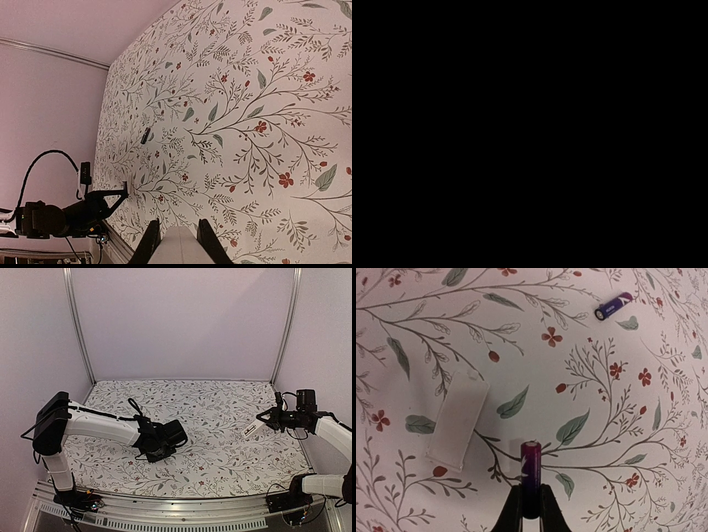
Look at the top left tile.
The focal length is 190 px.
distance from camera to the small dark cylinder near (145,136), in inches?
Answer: Roughly 18 inches.
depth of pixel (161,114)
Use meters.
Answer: It's about 0.42 meters away.
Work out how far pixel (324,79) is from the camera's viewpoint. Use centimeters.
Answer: It's 16 centimeters away.
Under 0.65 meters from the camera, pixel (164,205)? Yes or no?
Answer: yes
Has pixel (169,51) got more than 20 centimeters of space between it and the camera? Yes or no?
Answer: yes
